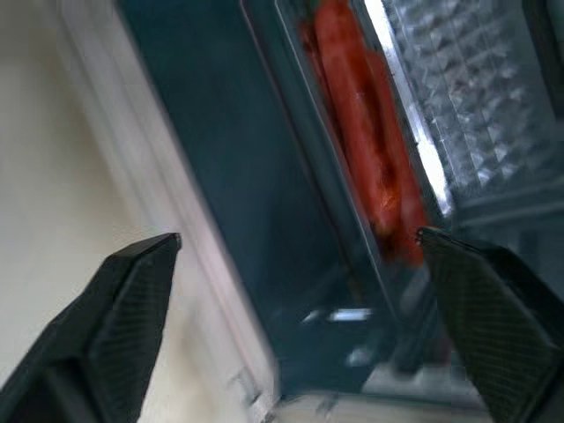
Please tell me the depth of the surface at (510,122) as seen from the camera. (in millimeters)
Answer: 232 mm.
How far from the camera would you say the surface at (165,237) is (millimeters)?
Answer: 95 mm.
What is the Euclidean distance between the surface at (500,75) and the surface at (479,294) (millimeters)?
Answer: 215 mm.
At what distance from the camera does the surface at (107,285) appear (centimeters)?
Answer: 6.6 cm.
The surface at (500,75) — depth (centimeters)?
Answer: 22.6 cm.
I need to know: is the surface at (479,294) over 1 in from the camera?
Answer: Yes.
